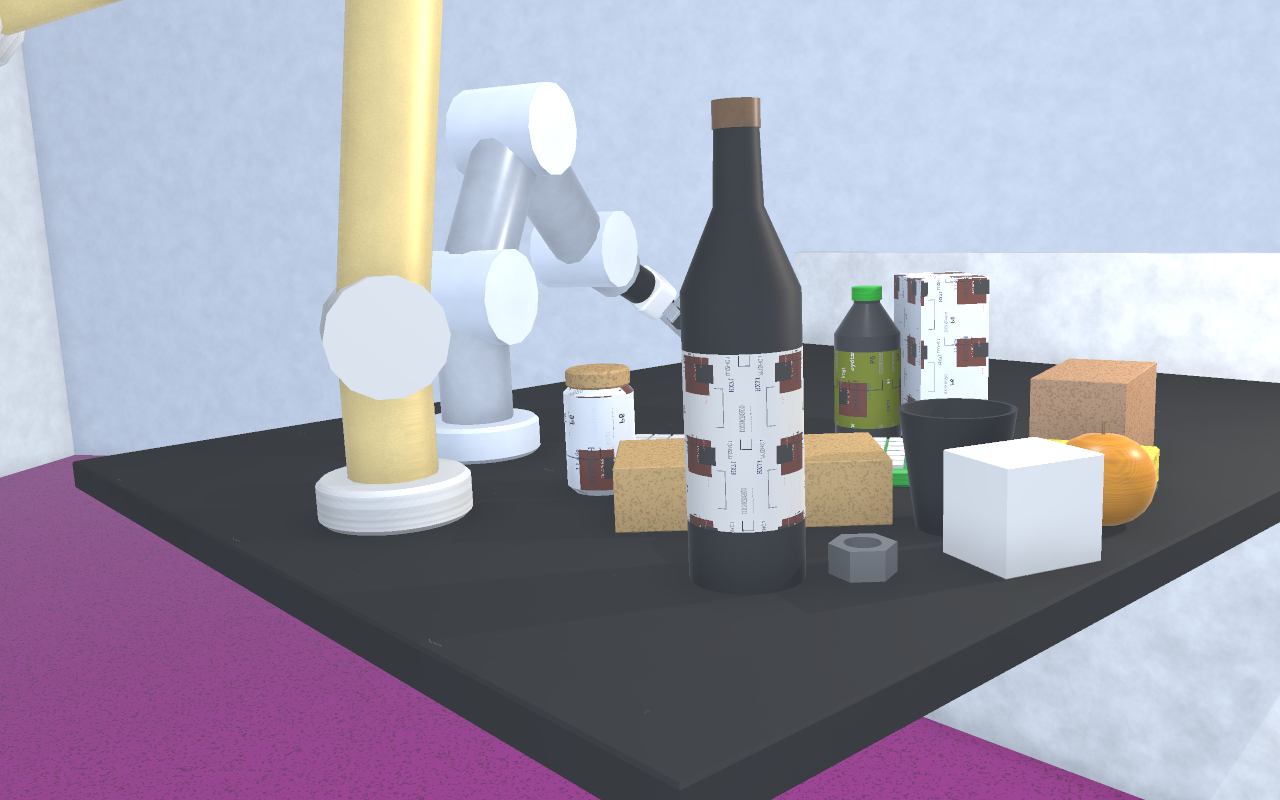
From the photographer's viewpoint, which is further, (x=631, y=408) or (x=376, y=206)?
(x=631, y=408)

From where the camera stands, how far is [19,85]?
399.4cm

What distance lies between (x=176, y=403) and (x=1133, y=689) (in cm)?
354.1

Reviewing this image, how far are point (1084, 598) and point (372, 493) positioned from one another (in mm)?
505

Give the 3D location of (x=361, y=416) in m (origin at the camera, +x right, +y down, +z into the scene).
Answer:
(-0.215, 0.013, 0.857)

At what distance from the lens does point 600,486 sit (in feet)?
3.06

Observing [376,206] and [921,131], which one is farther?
[921,131]

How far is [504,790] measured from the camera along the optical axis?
5.396ft

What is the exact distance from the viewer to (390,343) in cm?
83.3

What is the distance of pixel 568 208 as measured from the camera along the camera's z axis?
1.25 m

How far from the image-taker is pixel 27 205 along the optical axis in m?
4.03

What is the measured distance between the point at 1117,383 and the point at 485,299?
0.56 m

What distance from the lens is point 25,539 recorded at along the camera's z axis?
310.5cm

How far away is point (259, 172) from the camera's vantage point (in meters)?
3.86

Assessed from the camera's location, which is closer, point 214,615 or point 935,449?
point 935,449

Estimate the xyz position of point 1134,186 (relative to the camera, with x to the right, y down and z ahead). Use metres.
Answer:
(1.429, -0.617, 3.202)

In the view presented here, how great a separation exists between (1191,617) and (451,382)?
1.03m
